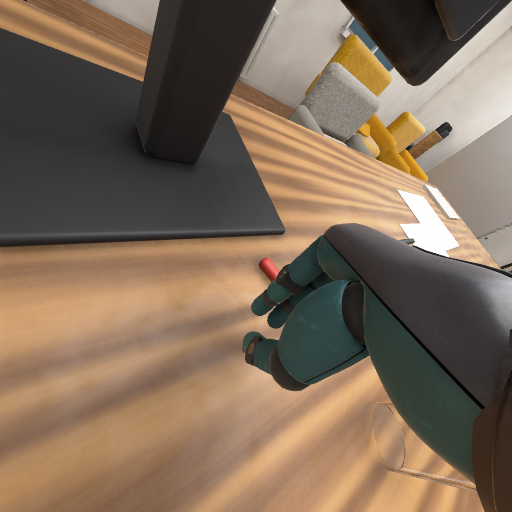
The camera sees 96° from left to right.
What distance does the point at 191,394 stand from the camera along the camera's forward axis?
171 millimetres

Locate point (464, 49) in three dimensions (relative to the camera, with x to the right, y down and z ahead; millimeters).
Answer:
(2992, -2963, 3283)

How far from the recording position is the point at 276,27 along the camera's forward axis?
7.142 feet

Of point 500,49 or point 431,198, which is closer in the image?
point 431,198

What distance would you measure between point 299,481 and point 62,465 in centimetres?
16.7

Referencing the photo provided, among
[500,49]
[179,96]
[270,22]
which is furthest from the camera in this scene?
[500,49]

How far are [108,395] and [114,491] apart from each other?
49 millimetres

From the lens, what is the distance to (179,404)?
0.538 ft

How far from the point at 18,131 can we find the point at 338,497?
1.309 ft

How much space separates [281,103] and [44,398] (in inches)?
136.03

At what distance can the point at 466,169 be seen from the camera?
297.8 centimetres

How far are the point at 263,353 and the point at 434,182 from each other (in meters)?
4.16

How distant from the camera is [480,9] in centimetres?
21.9

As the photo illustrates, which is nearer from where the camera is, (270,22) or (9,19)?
(9,19)

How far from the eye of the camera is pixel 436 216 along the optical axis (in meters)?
1.03

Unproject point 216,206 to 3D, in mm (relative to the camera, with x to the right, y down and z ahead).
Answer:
(-46, -57, 264)

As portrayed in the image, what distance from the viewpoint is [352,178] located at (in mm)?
632

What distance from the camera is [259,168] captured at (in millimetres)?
382

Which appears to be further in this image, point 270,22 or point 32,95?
point 270,22

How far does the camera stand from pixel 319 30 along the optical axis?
2341 millimetres

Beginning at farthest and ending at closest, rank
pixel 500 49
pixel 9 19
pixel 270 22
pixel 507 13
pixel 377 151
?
1. pixel 500 49
2. pixel 507 13
3. pixel 377 151
4. pixel 270 22
5. pixel 9 19

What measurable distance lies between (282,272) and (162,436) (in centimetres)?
13.4

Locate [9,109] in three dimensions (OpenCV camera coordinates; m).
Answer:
(-0.199, -0.118, 0.185)
